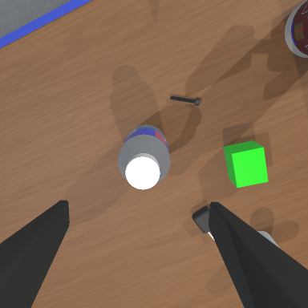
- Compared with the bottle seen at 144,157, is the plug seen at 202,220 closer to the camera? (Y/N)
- N
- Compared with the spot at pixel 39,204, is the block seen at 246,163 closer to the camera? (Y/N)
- Y
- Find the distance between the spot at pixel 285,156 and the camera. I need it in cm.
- 34.8 cm
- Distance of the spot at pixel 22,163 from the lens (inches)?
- 13.7 in
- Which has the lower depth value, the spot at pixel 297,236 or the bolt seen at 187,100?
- the bolt seen at 187,100
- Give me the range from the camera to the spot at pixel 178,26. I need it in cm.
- 30.9 cm
